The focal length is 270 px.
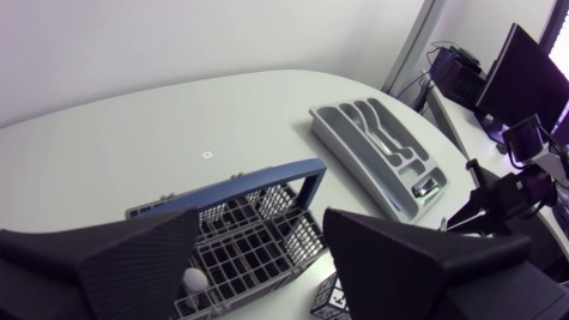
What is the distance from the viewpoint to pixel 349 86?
0.921m

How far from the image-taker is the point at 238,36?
69.2 cm

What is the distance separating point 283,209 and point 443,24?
1812 millimetres

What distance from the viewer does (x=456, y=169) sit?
30.45 inches

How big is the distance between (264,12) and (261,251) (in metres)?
0.638

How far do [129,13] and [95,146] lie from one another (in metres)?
0.298

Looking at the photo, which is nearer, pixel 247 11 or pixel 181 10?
pixel 181 10

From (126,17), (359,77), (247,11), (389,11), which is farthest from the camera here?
(359,77)

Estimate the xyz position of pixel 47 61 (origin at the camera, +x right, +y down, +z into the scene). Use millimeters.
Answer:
(-510, -208, 391)

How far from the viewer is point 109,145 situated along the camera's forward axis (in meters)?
0.468

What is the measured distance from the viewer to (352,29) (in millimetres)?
952

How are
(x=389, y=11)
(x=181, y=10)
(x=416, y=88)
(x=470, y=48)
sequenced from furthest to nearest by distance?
(x=470, y=48) → (x=416, y=88) → (x=389, y=11) → (x=181, y=10)

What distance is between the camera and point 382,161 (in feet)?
1.999

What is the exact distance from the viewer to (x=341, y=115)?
674 mm

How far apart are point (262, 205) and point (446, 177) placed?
57.8 centimetres

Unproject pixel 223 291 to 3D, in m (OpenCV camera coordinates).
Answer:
(-0.063, 0.143, 0.263)

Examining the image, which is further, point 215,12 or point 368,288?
point 215,12

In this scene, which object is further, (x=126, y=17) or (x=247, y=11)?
(x=247, y=11)

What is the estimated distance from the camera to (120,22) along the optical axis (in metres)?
0.456

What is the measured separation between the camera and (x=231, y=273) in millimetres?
283

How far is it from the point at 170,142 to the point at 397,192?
514mm

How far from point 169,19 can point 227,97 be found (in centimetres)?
25.0

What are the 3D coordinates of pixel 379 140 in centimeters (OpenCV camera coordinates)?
(26.8, -5.1, 73.3)
